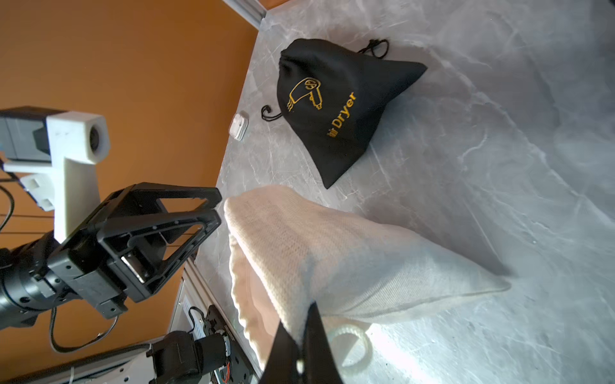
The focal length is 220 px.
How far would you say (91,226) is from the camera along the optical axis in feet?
0.545

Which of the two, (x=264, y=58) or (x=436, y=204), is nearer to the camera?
(x=436, y=204)

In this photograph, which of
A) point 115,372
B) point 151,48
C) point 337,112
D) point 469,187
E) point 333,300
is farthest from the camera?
point 151,48

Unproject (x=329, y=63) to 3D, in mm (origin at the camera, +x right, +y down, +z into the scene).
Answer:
(40, -160, 299)

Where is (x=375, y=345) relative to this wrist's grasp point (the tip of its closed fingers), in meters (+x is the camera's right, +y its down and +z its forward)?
(0.096, 0.141, 0.183)

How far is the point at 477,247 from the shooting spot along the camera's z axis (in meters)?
0.226

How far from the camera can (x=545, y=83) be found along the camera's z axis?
0.691 feet

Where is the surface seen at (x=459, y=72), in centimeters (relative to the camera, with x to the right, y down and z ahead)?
(19.3, -13.0, 26.2)

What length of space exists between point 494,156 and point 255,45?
2.002 feet

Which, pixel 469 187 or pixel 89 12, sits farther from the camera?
pixel 89 12

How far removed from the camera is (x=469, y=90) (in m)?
0.252

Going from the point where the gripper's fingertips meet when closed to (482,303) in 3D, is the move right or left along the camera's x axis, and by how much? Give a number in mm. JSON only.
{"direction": "right", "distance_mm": 183}

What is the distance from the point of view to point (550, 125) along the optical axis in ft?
0.670

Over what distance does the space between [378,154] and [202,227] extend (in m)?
0.249

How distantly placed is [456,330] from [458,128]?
0.209 metres

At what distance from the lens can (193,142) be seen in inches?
24.40

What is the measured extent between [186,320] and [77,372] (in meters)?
0.273

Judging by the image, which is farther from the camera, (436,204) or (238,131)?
(238,131)

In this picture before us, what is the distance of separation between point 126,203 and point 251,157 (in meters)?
0.354

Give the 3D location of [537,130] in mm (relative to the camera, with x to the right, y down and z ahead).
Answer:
(231, -52, 210)

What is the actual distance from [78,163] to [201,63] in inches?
20.46

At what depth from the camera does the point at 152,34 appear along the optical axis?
0.502 m

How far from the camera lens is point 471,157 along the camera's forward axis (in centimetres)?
24.1

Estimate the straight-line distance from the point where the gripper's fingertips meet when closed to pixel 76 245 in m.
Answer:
0.177

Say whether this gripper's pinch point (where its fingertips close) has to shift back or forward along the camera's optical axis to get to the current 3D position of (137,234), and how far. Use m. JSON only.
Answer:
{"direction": "forward", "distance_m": 0.063}

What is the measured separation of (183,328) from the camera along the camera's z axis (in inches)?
25.29

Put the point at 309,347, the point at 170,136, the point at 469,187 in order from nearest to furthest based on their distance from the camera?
the point at 309,347 < the point at 469,187 < the point at 170,136
